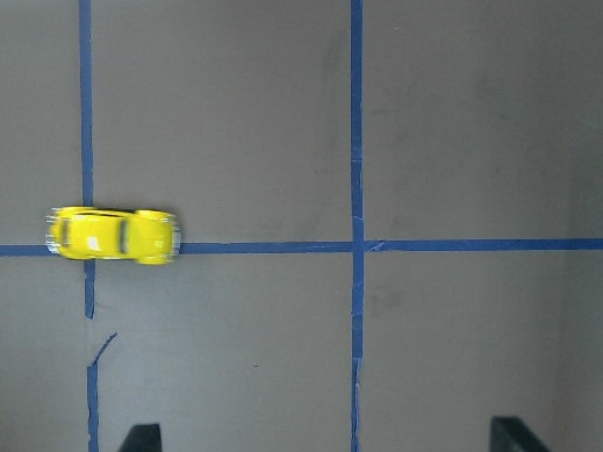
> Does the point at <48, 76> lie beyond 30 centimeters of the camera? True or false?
true
